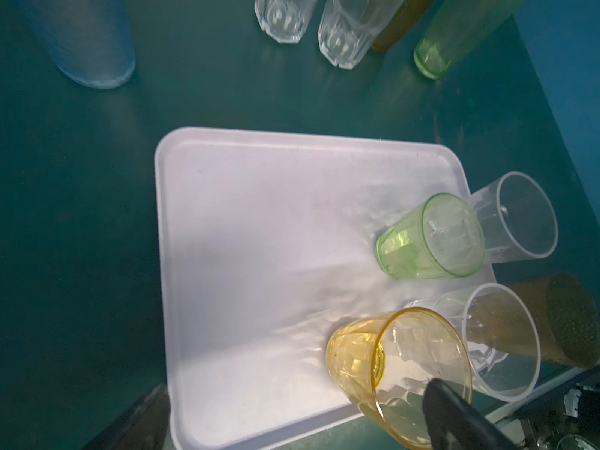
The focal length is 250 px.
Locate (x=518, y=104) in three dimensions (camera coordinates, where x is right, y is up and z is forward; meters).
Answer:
(0.404, 0.206, 0.492)

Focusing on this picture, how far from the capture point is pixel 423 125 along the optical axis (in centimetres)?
37.9

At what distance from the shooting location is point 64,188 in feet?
0.665

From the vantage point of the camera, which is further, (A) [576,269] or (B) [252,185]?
(A) [576,269]

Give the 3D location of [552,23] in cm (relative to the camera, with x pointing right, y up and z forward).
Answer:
(51.3, 38.2, 55.7)

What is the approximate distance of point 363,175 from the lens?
310 mm

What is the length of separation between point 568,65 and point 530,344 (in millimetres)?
606

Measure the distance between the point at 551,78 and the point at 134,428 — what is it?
820mm

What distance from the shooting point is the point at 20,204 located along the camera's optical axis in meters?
0.190

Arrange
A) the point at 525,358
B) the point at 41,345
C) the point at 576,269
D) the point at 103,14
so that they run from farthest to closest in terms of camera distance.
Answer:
the point at 576,269, the point at 525,358, the point at 103,14, the point at 41,345

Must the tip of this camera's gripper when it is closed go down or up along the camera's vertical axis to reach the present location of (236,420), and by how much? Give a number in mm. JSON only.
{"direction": "down", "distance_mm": 89}

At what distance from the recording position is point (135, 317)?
192mm

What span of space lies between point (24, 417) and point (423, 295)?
357 millimetres

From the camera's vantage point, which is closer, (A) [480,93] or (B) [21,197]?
(B) [21,197]

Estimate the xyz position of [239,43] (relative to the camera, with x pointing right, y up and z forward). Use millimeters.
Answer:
(-71, 194, 307)

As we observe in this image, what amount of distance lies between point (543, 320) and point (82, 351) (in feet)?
1.215

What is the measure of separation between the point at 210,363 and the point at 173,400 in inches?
1.33

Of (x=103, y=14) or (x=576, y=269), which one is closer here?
(x=103, y=14)

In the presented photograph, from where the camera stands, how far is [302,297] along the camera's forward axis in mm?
240

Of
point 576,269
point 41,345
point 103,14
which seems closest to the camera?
point 41,345

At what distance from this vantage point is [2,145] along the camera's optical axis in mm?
198

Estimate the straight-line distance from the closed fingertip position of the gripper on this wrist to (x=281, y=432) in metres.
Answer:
0.153

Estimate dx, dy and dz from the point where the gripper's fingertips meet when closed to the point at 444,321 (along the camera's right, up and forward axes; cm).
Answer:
(11.0, -0.9, 9.4)

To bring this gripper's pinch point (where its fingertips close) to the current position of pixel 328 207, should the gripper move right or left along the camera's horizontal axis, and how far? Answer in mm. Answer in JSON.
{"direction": "right", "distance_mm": 33}

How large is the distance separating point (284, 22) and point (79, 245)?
30.3cm

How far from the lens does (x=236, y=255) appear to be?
23.1cm

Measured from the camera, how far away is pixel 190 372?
0.191 m
